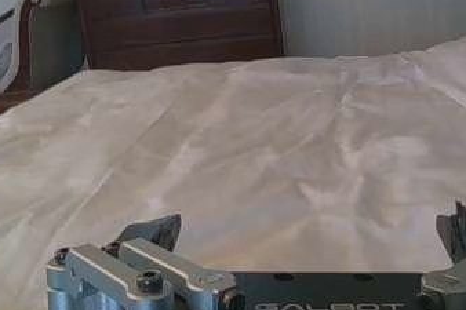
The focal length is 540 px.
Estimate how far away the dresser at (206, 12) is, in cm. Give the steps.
Physical size ≈ 114.5 cm
Opposite edges: (81, 26), (279, 5)
Apparent size = √((279 - 81)² + (26 - 5)²) = 199 px
Depth = focal length · physical size / apparent size = 540 · 114.5 / 199 = 310.7 cm
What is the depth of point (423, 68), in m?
1.38
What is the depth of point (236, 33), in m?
3.07
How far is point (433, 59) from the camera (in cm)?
139.1
